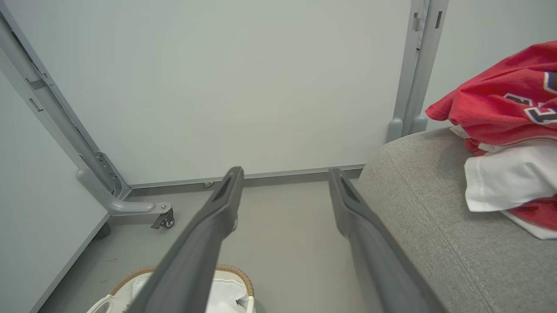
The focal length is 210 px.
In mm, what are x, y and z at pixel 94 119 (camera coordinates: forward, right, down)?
(650, -574, -116)

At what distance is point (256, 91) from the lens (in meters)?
0.589

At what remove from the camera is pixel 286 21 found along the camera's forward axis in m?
0.490

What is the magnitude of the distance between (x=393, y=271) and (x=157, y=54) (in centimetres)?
65.6

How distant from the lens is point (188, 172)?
2.510ft

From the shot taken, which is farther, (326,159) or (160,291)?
(326,159)

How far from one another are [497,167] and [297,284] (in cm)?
46.4

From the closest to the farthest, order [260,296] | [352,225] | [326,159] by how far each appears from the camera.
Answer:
[352,225]
[260,296]
[326,159]

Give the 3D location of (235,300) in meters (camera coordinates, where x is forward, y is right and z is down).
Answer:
(0.403, -0.081, 0.276)

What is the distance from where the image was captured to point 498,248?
0.188 metres

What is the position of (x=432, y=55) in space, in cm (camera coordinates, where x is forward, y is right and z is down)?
(52.2, 39.0, -25.4)

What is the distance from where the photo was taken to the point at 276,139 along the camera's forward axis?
0.674m

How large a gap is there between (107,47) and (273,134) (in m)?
0.491

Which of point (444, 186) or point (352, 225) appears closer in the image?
point (352, 225)

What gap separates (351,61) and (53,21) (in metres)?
0.748

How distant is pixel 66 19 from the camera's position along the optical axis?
485mm

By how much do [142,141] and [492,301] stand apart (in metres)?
0.835

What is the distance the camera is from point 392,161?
13.41 inches

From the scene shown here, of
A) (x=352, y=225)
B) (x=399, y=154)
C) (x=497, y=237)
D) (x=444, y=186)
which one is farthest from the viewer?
(x=399, y=154)

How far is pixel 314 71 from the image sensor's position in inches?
21.77

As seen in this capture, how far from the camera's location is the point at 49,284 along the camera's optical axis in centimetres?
49.8

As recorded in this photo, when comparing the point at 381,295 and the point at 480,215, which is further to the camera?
the point at 480,215

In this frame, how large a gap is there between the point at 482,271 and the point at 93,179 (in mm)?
867
